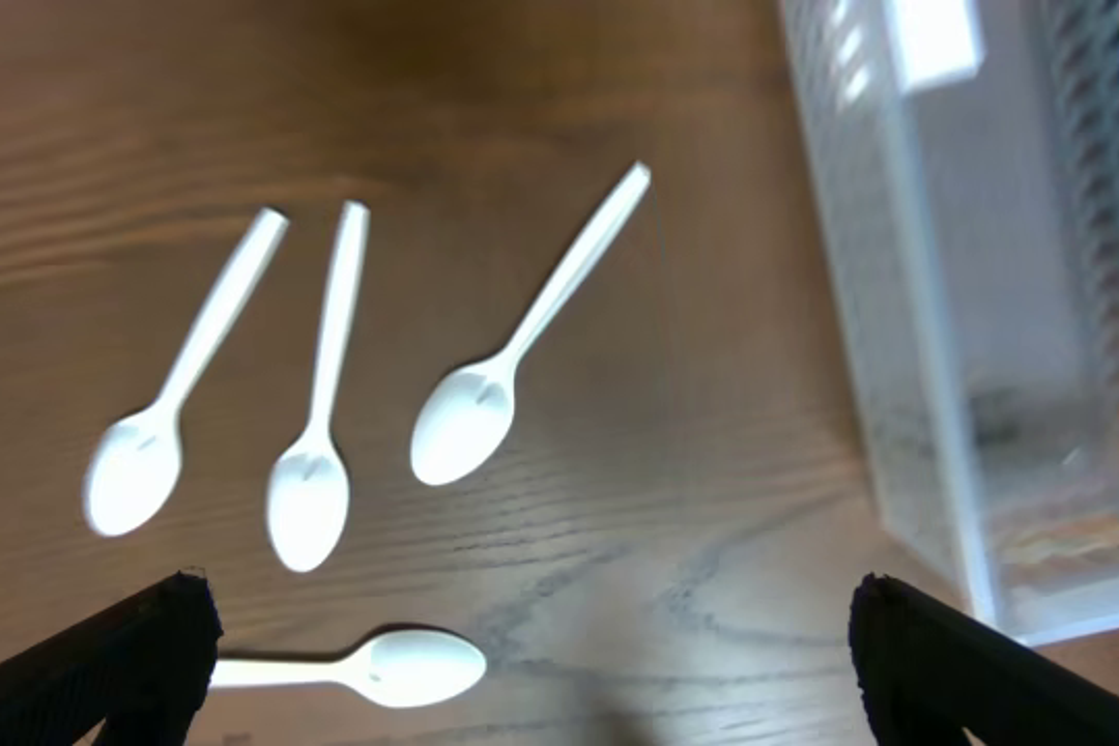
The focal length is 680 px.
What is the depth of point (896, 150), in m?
0.289
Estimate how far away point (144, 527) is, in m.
0.309
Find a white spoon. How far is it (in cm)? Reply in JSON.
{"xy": [135, 458], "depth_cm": 30.4}
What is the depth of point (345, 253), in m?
0.298
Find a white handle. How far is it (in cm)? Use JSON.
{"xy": [255, 249], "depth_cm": 29.7}
